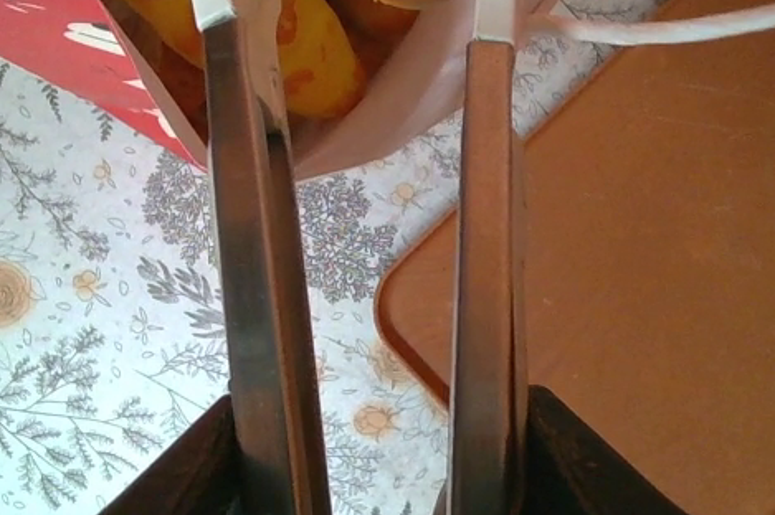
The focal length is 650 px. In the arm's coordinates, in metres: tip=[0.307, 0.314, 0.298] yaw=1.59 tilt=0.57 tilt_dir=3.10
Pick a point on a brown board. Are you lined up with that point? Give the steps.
Brown board: at (698, 217)
Where the gripper would land: (362, 308)
Offset right in the image ≈ 0.202 m
Offset up in the image ≈ 0.050 m
Image right, in the arm's axes = (cos(yaw), sin(yaw)) = (cos(1.59), sin(1.59)) = (-0.019, 1.000)
Image up, in the arm's axes = (-sin(yaw), cos(yaw)) = (-1.000, -0.019)
Move = offset right × image right + offset up × image up = 0.202 × (-0.019, 1.000) + 0.050 × (-1.000, -0.019) = (-0.054, 0.201) m
New position = tip + move = (0.307, 0.314) + (-0.054, 0.201) = (0.253, 0.515) m
Length of the move = √((-0.054)² + 0.201²) = 0.208 m
Lined up (within 0.02 m)? 0.208 ≥ 0.02, so no
